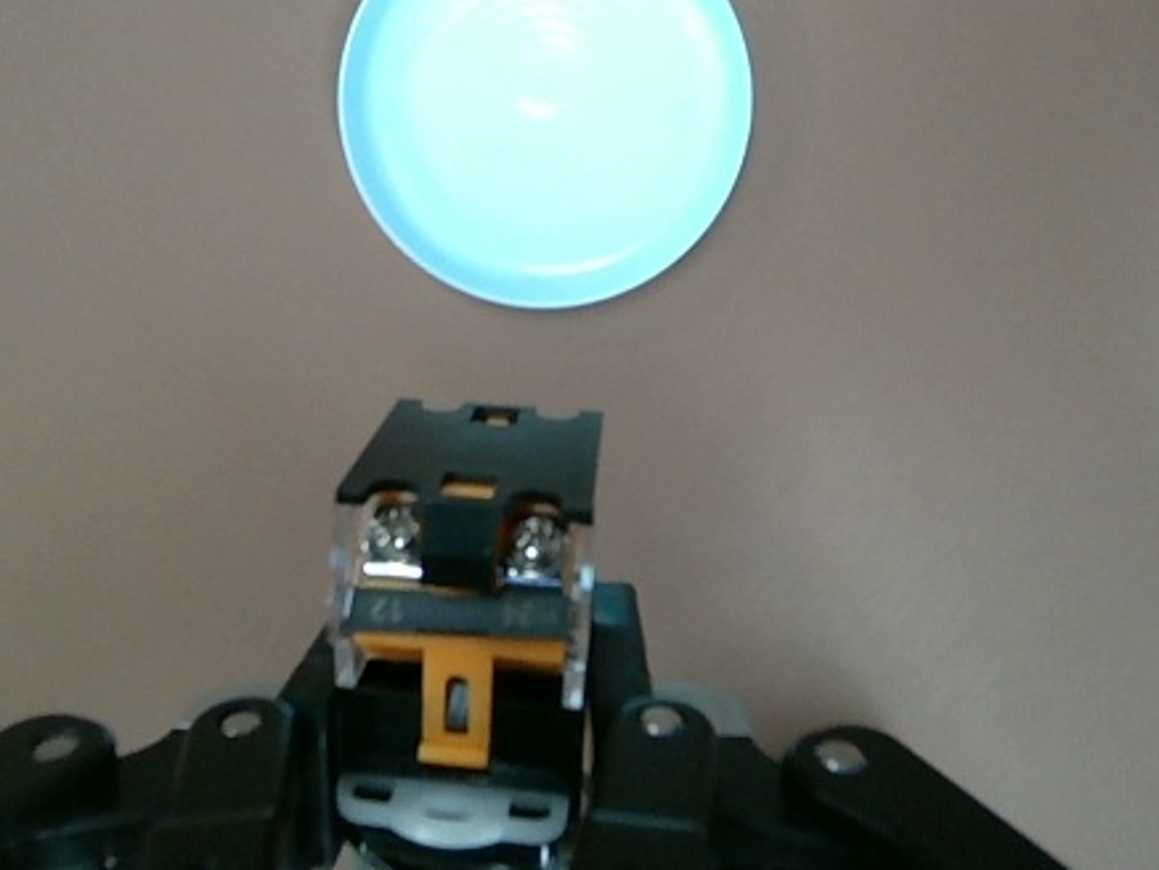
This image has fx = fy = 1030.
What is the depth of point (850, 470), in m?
0.50
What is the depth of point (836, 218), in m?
0.49
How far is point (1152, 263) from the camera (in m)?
0.49
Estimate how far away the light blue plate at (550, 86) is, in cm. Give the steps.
Actual span ≈ 18.5 cm
Edges: (340, 98), (749, 98)
Span in pixels = 749 − 340 = 409 px
Distance = focal length × actual span ÷ span in pixels = 1030 × 18.5 ÷ 409 = 46.6 cm
